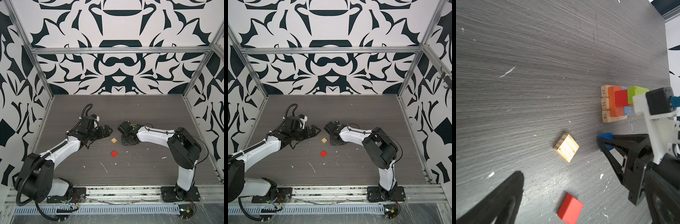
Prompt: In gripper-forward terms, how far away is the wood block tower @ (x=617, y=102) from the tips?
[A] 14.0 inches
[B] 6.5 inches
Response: [B]

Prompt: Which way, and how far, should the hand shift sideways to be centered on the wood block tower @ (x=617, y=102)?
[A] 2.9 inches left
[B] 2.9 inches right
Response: [B]

